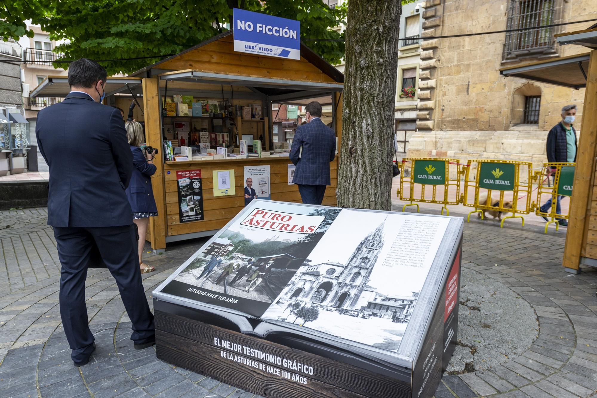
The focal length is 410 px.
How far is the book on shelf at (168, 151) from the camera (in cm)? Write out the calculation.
Opposite edges: (167, 140), (169, 160)
Actual size ≈ 30.3 cm
Size in pixels = √((169 − 167)² + (160 − 140)²) = 20 px
Depth = focal length × actual size / size in pixels = 410 × 30.3 / 20 = 621.1 cm
